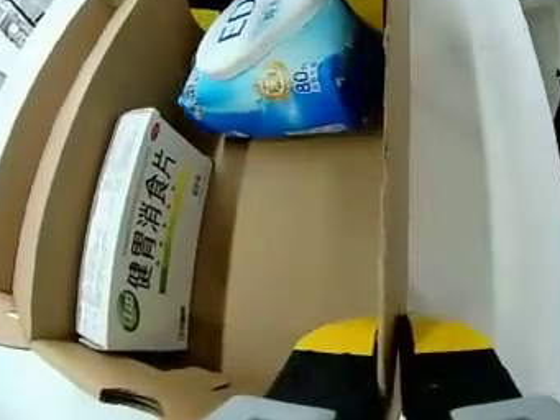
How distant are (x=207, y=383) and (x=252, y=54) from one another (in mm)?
148

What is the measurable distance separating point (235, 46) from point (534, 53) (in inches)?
6.87

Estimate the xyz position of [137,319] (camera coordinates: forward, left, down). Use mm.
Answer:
(159, 75, 54)

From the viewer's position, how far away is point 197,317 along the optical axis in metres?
0.197

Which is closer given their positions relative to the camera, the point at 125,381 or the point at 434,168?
the point at 125,381

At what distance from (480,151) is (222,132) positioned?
0.141 m

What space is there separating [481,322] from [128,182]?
176 mm

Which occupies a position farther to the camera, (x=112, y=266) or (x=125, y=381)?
(x=112, y=266)

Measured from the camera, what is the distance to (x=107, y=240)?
6.03 inches

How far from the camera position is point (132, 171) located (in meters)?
0.159

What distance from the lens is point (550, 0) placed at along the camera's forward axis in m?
0.835

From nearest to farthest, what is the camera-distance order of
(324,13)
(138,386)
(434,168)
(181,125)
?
(138,386), (324,13), (434,168), (181,125)

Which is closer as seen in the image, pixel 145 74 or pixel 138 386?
pixel 138 386

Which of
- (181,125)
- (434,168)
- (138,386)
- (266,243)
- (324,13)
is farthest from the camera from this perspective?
(181,125)

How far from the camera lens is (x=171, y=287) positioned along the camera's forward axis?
7.32 inches

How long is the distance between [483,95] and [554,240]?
0.295ft

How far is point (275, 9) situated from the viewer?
14.5 centimetres

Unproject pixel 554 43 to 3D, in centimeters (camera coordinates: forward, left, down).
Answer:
(80.3, -89.8, -56.4)

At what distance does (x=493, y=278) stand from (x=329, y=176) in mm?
99

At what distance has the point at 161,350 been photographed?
174mm

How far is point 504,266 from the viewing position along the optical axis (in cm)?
13.5

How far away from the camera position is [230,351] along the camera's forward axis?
7.16 inches

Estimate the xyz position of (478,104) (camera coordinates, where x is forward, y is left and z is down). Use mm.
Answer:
(161, -107, -58)
